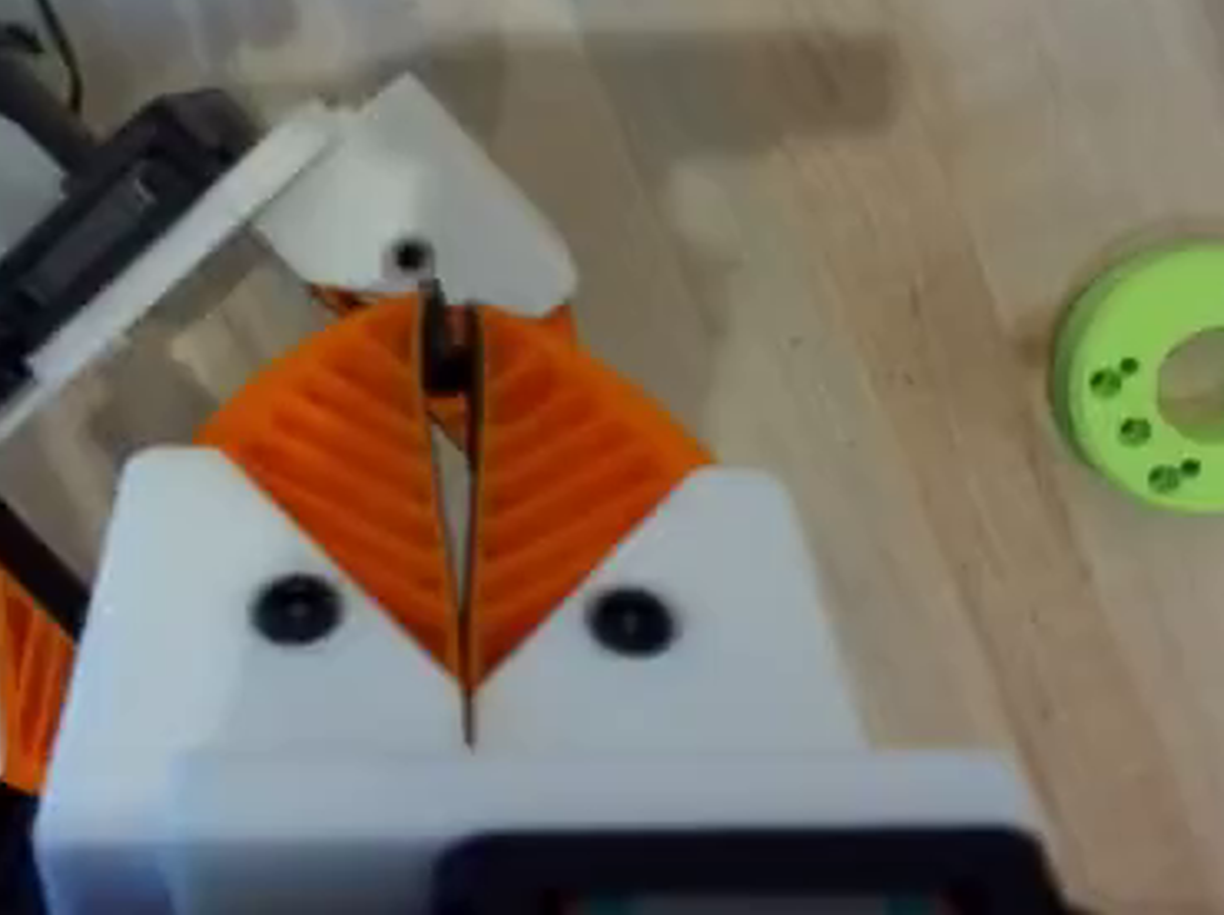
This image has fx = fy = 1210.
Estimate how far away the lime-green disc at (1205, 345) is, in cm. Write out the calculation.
True size ≈ 8.8 cm
Opposite edges: (1205, 243), (1205, 512)
Apparent size = 512 - 243 = 269 px
Distance = focal length · true size / apparent size = 1210 · 8.8 / 269 = 39.6 cm
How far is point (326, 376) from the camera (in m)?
0.177
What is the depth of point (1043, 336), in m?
0.406
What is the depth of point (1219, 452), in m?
0.389
